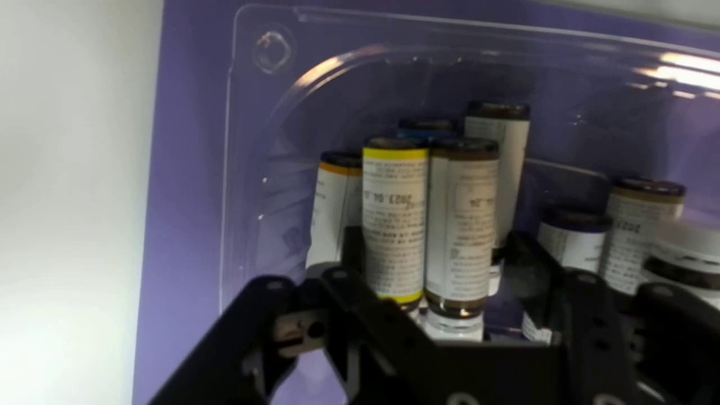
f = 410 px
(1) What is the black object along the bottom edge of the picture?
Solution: It is a robot gripper.
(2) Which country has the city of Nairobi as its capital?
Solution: Kenya
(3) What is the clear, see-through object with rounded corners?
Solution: A plastic tray
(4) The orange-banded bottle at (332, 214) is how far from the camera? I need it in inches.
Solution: Estimated at 6.6 inches.
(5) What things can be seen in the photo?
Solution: There are several small labelled bottles, a clear plastic container, a purple surface and a black gripper.
